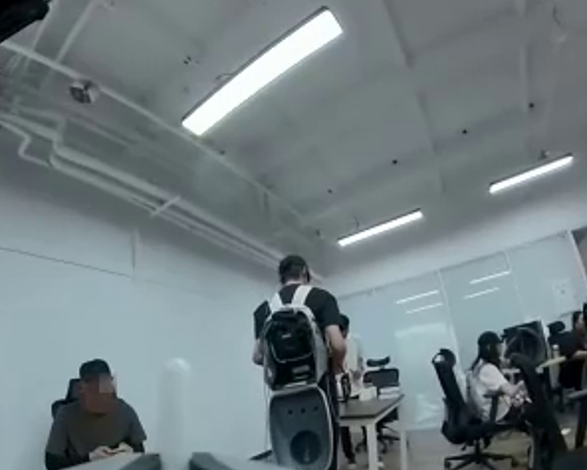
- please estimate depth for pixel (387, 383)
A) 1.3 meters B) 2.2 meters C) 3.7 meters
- C)
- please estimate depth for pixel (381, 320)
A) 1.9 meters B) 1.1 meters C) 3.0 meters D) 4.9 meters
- D)
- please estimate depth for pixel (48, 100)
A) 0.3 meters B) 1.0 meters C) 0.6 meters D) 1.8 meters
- D)
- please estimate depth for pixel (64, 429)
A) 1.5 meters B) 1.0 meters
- B)
